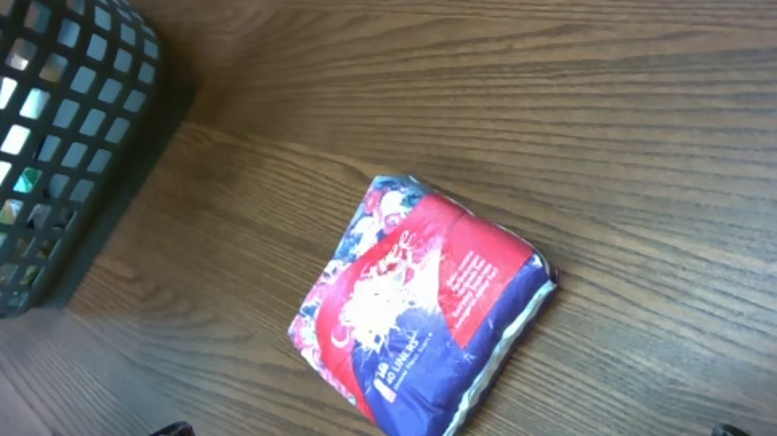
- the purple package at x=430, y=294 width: 12.1 centimetres
